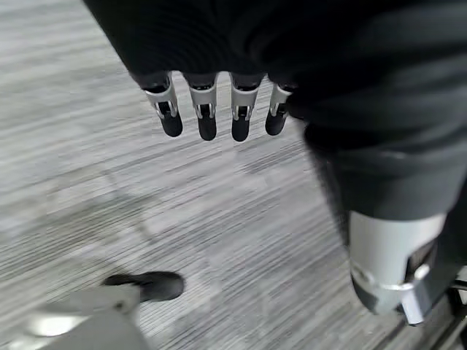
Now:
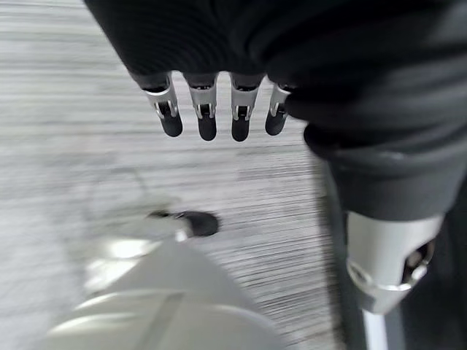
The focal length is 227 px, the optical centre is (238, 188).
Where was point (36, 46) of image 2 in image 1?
[29, 99]
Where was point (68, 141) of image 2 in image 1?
[93, 187]
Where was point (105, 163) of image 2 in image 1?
[134, 199]
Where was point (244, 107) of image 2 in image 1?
on the gripper
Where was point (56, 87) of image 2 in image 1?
[64, 137]
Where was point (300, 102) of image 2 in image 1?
on the gripper
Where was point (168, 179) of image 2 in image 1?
[194, 198]
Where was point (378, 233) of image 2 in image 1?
on the gripper
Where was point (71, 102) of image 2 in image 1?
[84, 149]
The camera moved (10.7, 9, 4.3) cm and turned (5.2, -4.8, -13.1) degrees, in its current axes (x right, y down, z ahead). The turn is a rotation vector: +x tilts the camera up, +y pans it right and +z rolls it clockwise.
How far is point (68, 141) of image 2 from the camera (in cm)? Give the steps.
Same point in image 1: (93, 187)
Lens distortion: small
With the camera's turn undone = (93, 187) rotated by (-5.2, 4.8, 13.1) degrees = (120, 178)
Disparity in x = 120 - 68 = 52 px
Pixels from centre = 120 - 238 = -118 px
Depth = (focal length * move right - pixels from centre * move ahead) / disparity = (227 * 10.7 - (-118) * 4.3) / 52 = (2428.9 - (-507.4)) / 52 = 2936.3 / 52 = 56.5 cm
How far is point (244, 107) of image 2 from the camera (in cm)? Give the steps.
Same point in image 1: it moves with the camera, so can't triangulate
Depth by eye: about 16.2 cm
